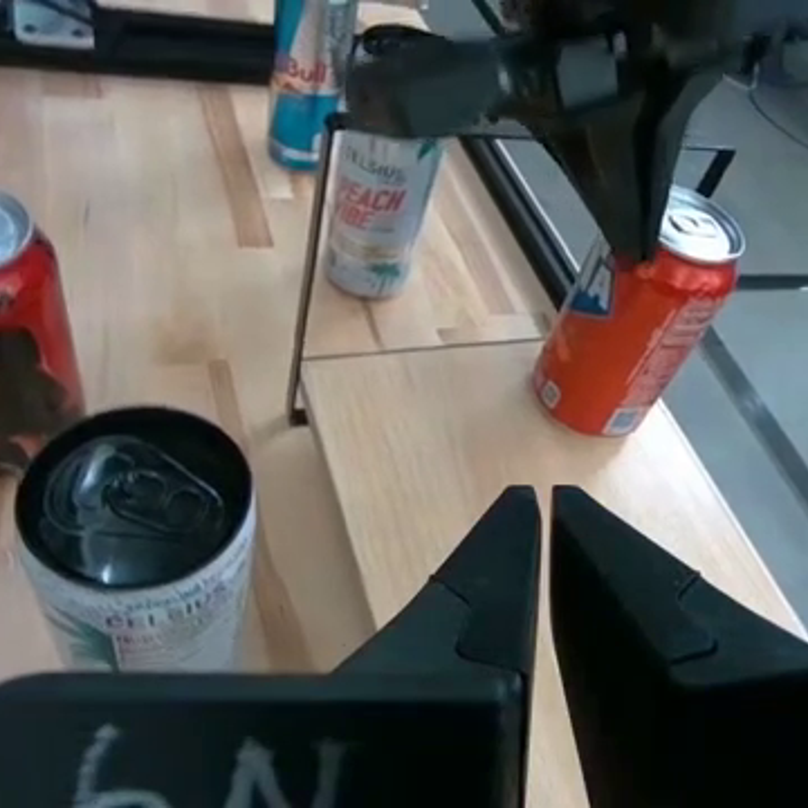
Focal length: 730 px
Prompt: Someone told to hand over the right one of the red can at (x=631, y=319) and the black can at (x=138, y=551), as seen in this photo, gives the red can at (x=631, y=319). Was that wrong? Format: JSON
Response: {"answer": "no"}

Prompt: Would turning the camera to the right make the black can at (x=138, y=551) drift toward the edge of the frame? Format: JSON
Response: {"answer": "yes"}

